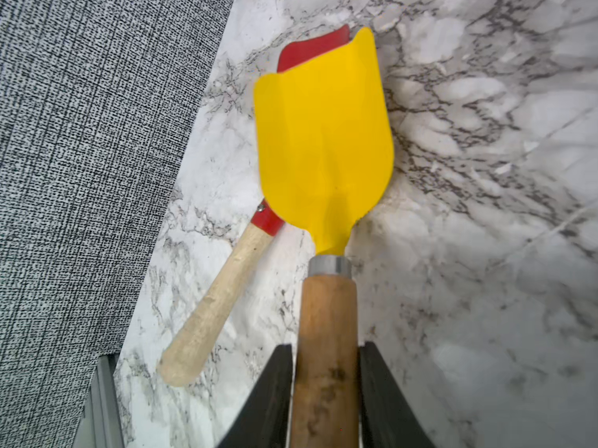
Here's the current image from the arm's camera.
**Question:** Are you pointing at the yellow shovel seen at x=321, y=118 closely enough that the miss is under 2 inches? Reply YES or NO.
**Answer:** NO

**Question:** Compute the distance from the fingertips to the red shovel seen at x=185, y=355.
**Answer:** 3.6 inches in a straight line.

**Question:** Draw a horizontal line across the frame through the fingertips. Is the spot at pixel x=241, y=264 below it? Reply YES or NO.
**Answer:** NO.

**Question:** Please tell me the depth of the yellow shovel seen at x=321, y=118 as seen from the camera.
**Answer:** That's 4.7 inches.

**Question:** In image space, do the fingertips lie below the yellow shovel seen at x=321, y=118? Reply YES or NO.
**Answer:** YES.

